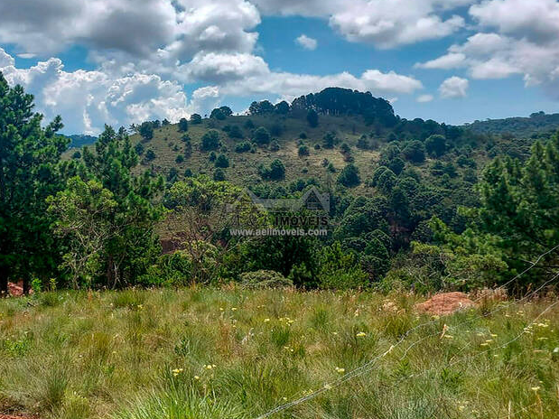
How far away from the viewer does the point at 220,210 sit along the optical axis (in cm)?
2358

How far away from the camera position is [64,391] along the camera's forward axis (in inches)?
120

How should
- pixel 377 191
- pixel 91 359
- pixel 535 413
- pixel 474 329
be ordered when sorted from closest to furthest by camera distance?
pixel 535 413 → pixel 91 359 → pixel 474 329 → pixel 377 191

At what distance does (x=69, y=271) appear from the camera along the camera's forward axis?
66.8 ft

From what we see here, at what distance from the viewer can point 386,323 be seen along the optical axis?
4.88 meters

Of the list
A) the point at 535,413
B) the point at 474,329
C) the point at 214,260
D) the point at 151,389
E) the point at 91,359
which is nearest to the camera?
the point at 535,413

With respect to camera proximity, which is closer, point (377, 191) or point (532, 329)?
point (532, 329)

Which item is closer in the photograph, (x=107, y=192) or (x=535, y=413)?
(x=535, y=413)

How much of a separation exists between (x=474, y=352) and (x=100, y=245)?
19.0 m

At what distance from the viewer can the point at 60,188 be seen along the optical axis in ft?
69.3

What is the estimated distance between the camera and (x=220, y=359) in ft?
12.3

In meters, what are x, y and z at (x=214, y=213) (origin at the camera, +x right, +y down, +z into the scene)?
(-4.18, 0.27, 23.62)

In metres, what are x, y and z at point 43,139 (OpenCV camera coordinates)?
(-14.49, -4.30, 22.55)

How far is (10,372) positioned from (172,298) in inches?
160

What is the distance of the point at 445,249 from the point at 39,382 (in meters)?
25.8

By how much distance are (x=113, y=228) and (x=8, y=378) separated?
1863cm

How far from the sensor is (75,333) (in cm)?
500

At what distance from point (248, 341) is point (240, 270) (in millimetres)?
22794

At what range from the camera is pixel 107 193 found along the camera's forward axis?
18.8m

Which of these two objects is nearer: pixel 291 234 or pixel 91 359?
pixel 91 359

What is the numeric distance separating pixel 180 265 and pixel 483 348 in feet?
95.3

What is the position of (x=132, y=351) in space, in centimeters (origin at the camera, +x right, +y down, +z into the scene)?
(-163, 158, 406)

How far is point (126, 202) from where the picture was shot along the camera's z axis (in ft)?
65.7
